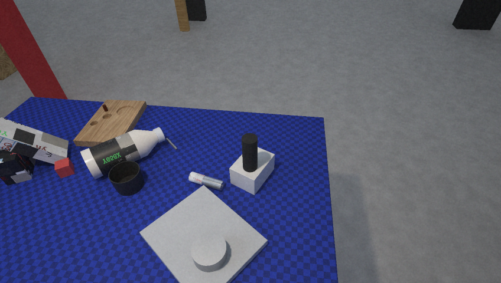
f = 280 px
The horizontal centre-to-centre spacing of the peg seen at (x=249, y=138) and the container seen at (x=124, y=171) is 22.3 cm.
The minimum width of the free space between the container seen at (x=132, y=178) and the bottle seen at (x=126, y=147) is 1.1 cm.
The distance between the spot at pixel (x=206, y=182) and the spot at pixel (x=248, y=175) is 8.1 cm.
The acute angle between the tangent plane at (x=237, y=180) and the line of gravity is 0°.
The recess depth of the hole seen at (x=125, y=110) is 0.5 cm.
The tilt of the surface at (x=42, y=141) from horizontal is 49°.
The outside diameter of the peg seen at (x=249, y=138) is 2.6 cm.
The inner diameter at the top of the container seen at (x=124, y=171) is 5.0 cm.
